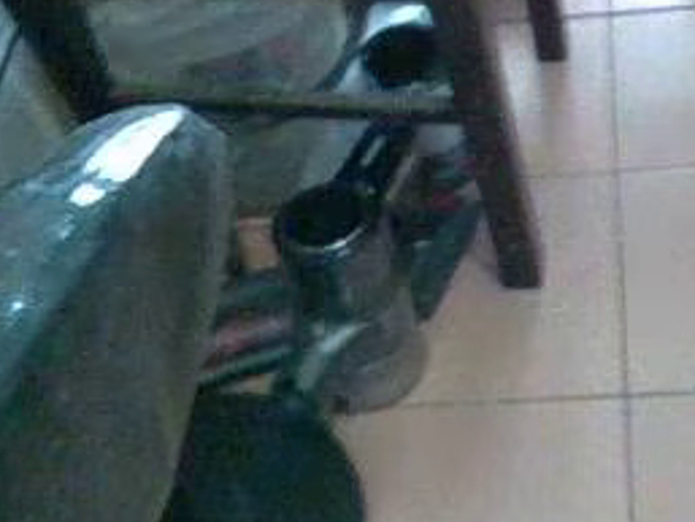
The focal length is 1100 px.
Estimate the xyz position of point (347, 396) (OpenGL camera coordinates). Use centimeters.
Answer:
(0.5, -11.7, -99.2)

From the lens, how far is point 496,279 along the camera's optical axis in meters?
1.070

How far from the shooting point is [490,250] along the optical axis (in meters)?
1.094

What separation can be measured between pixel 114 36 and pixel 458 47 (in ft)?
1.031

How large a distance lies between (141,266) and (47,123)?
1102 millimetres

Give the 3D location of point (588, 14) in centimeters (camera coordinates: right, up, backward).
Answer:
(29.5, 30.0, -129.7)

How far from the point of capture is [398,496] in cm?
95.7

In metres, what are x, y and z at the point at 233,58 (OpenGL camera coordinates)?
(-0.100, 0.186, -1.021)

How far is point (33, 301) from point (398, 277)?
0.890 metres

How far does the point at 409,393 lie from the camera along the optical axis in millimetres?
1015

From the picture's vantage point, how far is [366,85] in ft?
3.588

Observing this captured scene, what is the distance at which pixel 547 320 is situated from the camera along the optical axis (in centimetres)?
102.3

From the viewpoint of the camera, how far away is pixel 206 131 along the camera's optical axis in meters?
0.101

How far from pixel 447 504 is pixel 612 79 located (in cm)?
53.4

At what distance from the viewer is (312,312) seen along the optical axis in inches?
37.57

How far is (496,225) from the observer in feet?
3.284

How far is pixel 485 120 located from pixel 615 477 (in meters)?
0.316
